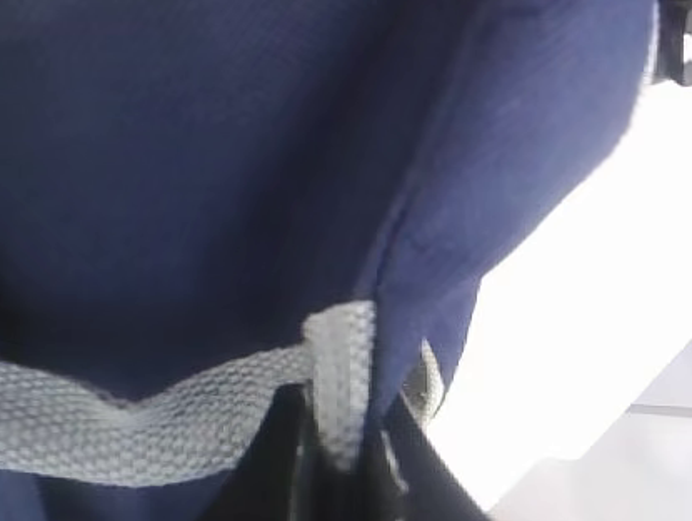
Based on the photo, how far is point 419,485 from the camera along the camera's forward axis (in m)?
0.09

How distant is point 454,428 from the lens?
50.0 cm

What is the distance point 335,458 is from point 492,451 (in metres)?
0.45

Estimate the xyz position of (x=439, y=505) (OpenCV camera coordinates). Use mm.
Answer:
(10, 25, 86)

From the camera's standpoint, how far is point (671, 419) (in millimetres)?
933

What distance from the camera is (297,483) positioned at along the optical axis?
8.9 cm

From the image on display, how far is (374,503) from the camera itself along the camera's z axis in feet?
0.30

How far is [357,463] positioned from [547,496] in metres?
1.02

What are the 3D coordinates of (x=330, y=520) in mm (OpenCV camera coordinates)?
(-2, 32, 103)

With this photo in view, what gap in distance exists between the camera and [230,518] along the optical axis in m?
0.08

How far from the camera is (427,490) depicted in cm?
8.9

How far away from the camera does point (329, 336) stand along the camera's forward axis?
10.6 centimetres

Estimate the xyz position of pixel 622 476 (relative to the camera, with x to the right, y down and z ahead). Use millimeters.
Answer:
(324, 253, 988)

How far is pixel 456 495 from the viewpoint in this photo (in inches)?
3.46
